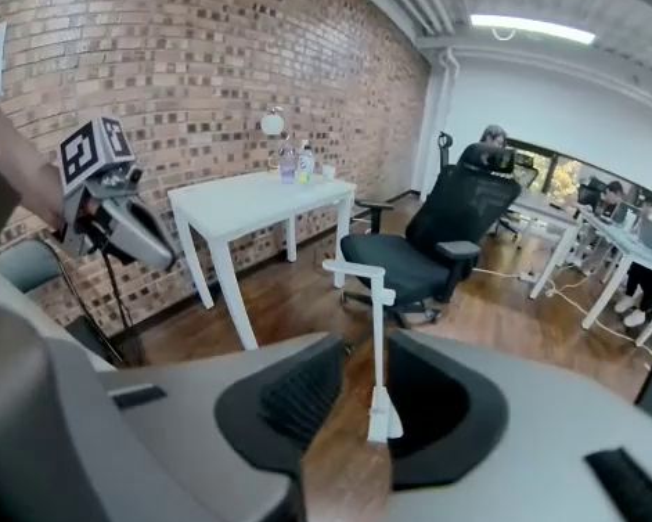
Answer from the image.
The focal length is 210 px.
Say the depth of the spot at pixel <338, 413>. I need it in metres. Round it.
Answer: 0.85 metres, roughly.
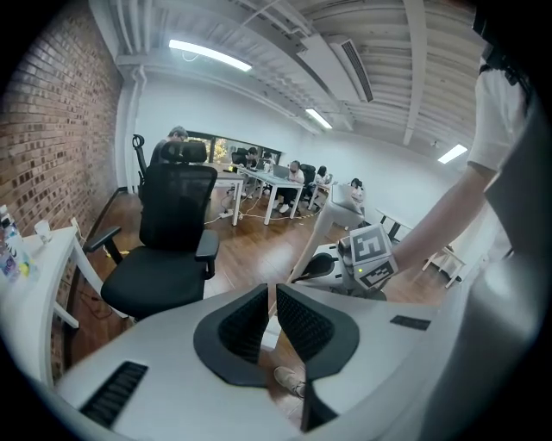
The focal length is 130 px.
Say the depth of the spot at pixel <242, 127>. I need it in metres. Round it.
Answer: 3.12 metres, roughly.
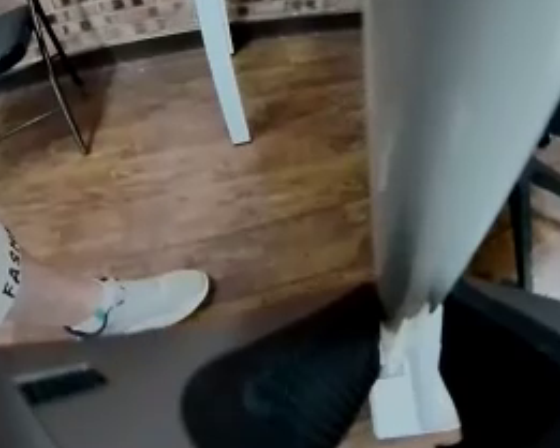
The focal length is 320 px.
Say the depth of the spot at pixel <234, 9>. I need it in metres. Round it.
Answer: 1.18 metres, roughly.
